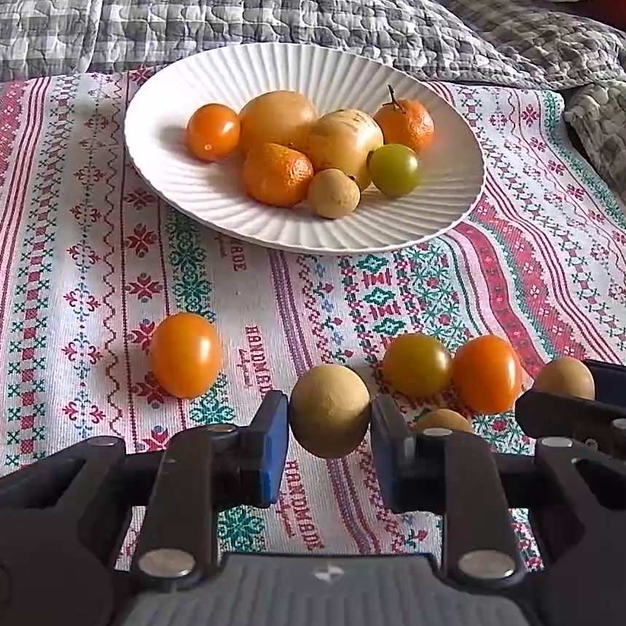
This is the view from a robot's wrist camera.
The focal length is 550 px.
> Does the orange cherry tomato seen at (184, 349) appear somewhere other than left of the photo's centre?
no
> Stitching this image onto the left end of a panorama, would the orange cherry tomato seen at (184, 349) sit nearer the stitch line than the far edge?
no
